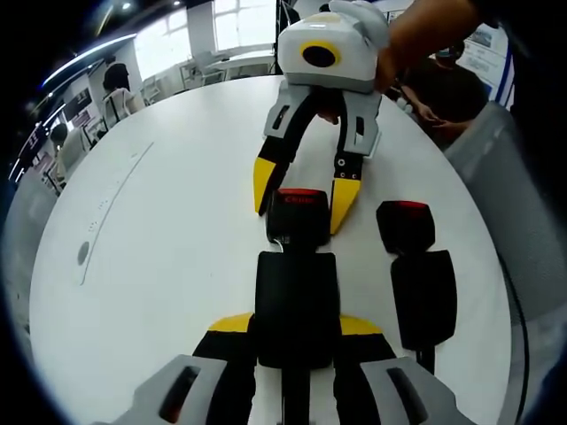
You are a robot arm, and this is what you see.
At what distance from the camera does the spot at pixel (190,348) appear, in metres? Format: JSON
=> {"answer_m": 0.107}
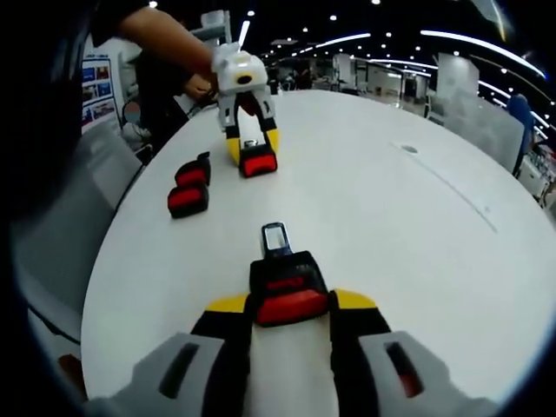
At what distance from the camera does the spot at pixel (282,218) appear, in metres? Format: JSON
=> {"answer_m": 0.190}
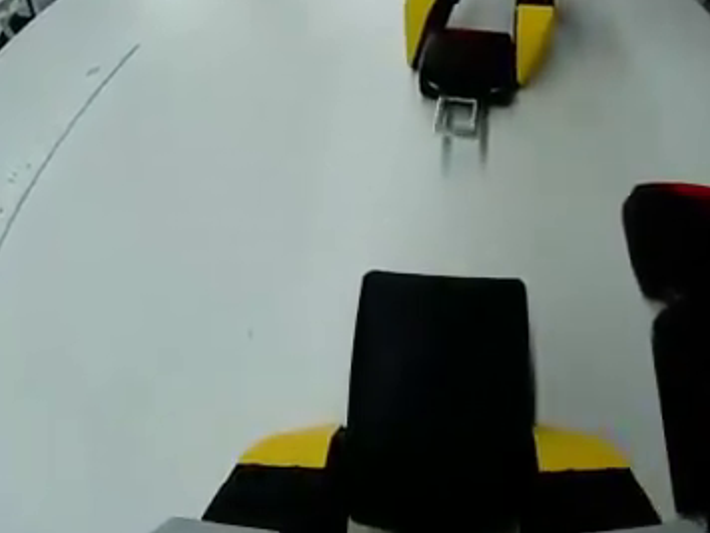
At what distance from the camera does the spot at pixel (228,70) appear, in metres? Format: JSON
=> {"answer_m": 0.262}
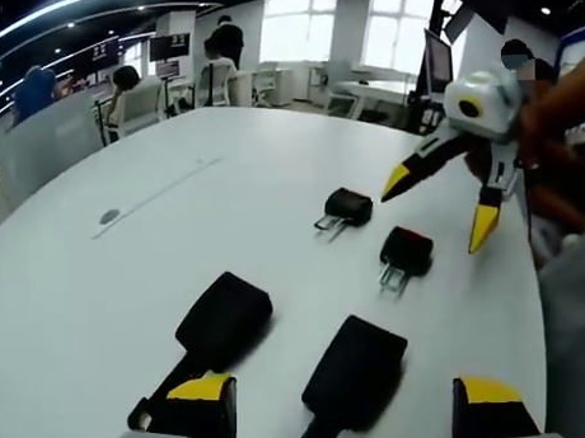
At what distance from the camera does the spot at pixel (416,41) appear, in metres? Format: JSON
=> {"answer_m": 3.126}
